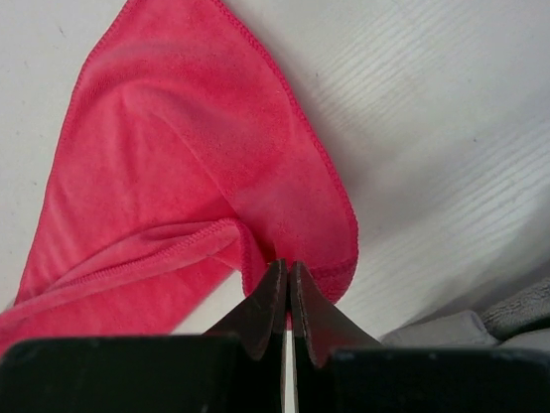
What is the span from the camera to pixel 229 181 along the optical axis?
0.258m

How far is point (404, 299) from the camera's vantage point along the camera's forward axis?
252 millimetres

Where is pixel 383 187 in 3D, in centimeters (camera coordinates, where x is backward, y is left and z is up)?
(-23.9, -6.7, 1.2)

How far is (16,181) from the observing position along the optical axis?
0.340m

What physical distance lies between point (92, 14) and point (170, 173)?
12.0 cm

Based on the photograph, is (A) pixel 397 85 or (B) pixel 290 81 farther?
(B) pixel 290 81

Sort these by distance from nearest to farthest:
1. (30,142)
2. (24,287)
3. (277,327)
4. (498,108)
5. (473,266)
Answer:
(277,327), (498,108), (473,266), (30,142), (24,287)

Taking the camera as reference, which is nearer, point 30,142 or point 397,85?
point 397,85

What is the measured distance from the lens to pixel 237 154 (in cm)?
25.4

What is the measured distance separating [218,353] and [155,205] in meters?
0.269

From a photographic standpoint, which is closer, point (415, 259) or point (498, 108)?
point (498, 108)

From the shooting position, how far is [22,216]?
13.74 inches

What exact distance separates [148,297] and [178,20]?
8.06 inches

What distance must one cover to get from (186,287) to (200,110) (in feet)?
0.442

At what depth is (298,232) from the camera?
242 millimetres

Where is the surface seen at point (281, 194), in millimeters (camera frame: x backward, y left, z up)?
(-245, -4, 8)

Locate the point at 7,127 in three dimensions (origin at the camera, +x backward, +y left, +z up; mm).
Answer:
(-328, 218, 64)

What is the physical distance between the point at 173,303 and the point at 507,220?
24.6cm

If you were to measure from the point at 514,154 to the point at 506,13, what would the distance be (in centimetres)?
7.3

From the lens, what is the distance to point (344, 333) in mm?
80

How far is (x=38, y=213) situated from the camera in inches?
13.44

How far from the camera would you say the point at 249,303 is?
0.099 metres

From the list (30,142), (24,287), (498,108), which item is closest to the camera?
(498,108)
